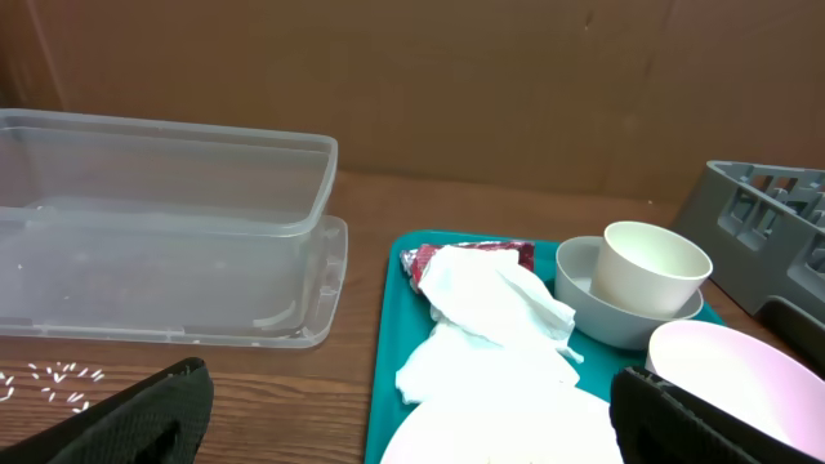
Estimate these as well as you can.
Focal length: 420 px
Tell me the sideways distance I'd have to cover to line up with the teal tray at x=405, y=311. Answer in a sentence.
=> Compared with the fingertips, the teal tray sits off to the side by 0.7 centimetres left.
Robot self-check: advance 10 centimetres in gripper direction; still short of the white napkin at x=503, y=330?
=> yes
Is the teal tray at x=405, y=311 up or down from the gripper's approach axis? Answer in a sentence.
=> To aim directly at the teal tray at x=405, y=311, the end effector must shift, in its own frame, down.
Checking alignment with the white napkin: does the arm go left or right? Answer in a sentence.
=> With respect to the fingers, the white napkin is located on the right.
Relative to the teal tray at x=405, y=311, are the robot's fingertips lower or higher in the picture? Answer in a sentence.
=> In the picture, the robot's fingertips appear lower than the teal tray at x=405, y=311.
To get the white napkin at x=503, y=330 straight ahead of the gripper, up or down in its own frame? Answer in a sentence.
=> For pointing at the white napkin at x=503, y=330, the required vertical shift in the gripper's own frame is down.
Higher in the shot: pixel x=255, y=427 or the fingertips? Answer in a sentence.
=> The fingertips are higher in the shot.
